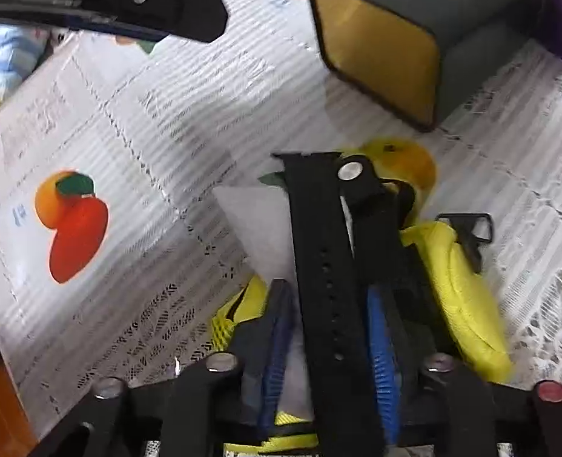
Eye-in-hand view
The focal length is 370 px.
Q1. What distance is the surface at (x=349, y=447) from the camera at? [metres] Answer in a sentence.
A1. The z-distance from the camera to the surface at (x=349, y=447) is 0.090m.

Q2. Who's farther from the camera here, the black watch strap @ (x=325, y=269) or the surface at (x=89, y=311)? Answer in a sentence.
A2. Looking at the black watch strap @ (x=325, y=269) and the surface at (x=89, y=311), the one further back is the surface at (x=89, y=311).

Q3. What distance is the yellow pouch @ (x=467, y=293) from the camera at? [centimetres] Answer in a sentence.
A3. The depth of the yellow pouch @ (x=467, y=293) is 10.8cm.

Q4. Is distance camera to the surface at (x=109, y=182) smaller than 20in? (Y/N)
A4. Y

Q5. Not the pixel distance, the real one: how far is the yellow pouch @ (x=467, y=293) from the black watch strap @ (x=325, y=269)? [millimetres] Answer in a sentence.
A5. In the real scene, the yellow pouch @ (x=467, y=293) and the black watch strap @ (x=325, y=269) are separated by 48mm, point to point.

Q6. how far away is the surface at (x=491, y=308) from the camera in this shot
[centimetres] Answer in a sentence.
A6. The distance from the camera to the surface at (x=491, y=308) is 11.0cm.

